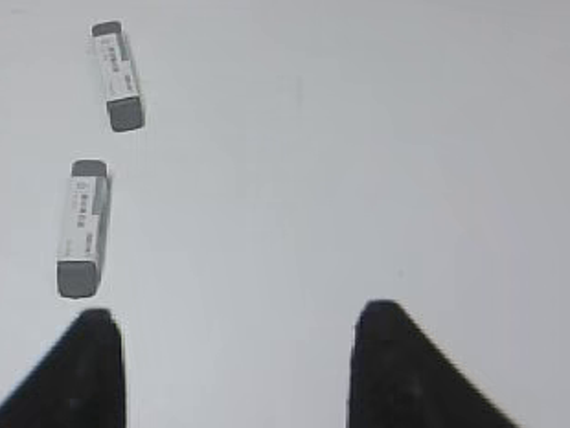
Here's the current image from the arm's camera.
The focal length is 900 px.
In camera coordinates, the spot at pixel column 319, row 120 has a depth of 16.2 inches.
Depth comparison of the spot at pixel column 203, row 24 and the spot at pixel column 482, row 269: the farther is the spot at pixel column 203, row 24.
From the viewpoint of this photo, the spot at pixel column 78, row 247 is 14.3 inches away.
